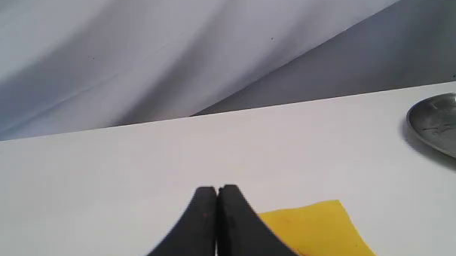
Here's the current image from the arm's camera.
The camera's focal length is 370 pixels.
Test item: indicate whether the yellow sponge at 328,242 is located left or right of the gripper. right
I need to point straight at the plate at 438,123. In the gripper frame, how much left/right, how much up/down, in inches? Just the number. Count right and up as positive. +11, -3
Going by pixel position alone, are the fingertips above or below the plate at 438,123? below
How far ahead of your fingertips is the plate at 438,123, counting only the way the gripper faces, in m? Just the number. 0.33
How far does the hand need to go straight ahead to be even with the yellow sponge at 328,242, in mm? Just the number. 103
